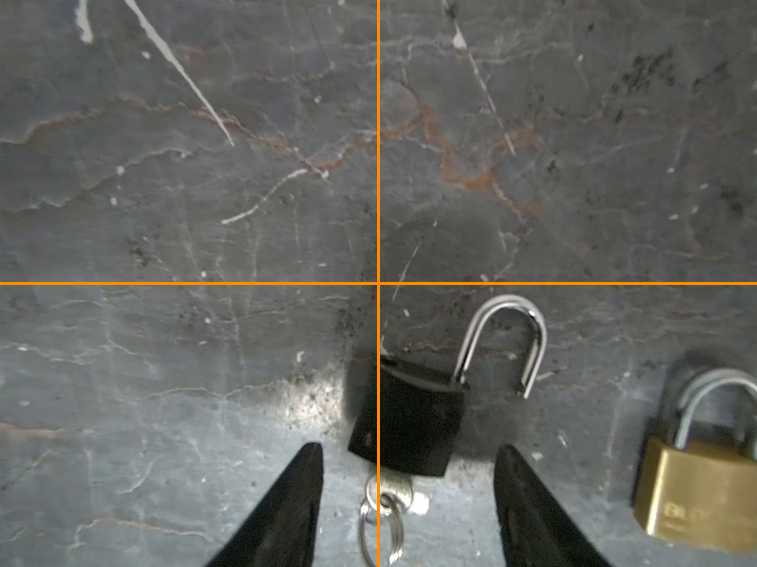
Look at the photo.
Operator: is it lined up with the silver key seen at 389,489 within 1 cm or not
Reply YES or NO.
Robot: NO
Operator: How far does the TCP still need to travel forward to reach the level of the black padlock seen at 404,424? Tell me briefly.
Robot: Still 0.7 cm.
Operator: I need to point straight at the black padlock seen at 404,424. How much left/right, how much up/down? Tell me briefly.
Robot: Translate 0.0 cm to the left and 0.5 cm up.
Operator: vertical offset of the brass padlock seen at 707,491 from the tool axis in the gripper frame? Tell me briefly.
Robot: Target offset 1.3 cm down.
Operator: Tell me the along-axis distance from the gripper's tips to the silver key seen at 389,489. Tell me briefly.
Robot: 0.7 cm or so.
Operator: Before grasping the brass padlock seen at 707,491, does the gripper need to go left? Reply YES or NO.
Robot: NO
